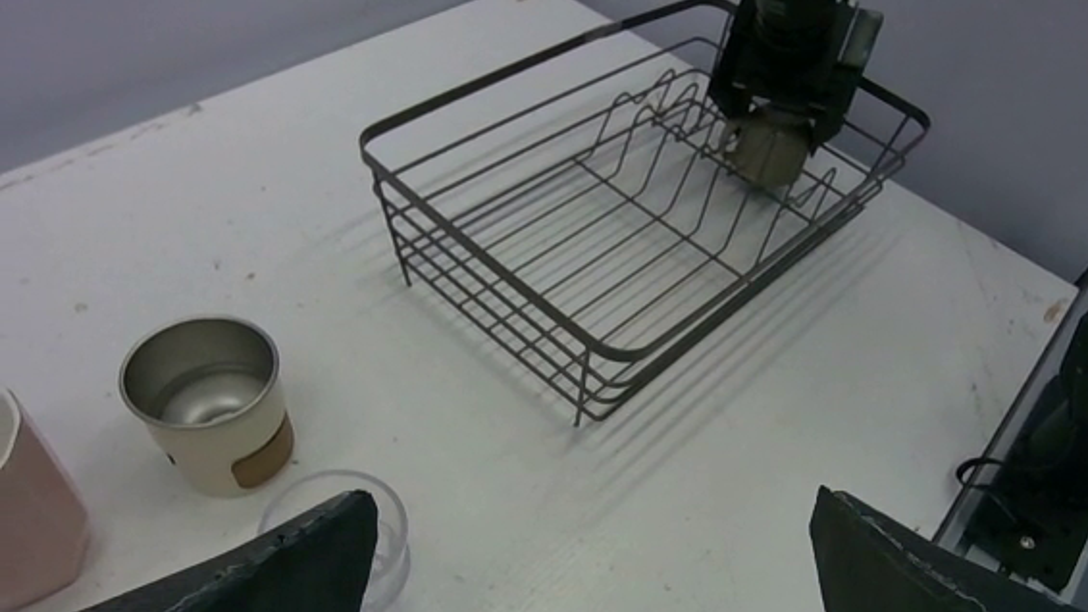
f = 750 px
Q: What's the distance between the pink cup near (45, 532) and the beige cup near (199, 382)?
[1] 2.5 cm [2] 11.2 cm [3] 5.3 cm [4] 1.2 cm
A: 2
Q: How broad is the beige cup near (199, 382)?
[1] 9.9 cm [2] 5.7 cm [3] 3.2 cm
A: 1
